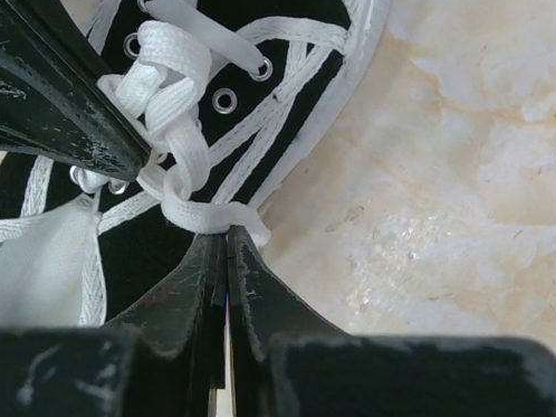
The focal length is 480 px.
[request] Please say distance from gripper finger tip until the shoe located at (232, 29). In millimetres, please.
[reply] 69 mm
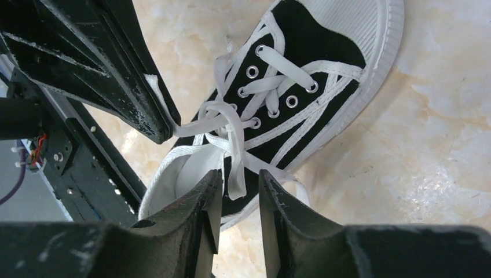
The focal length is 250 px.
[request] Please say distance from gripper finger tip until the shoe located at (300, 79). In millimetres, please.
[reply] 72 mm
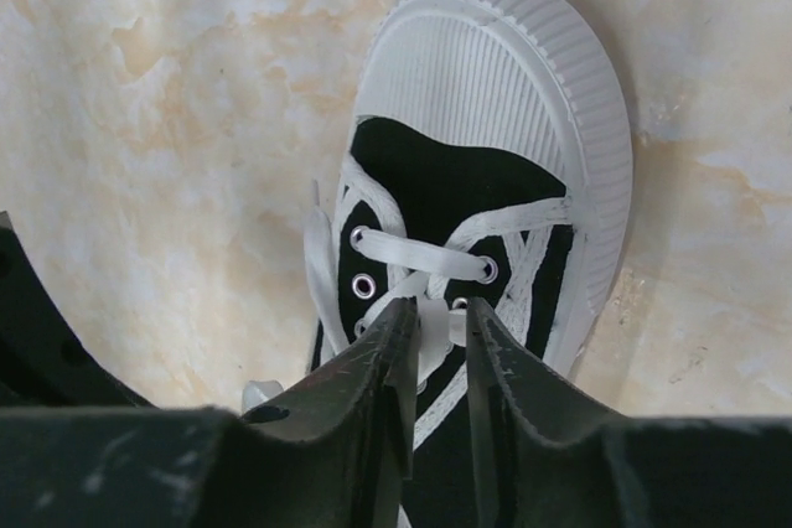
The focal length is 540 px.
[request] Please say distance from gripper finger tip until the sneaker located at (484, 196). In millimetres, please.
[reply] 36 mm
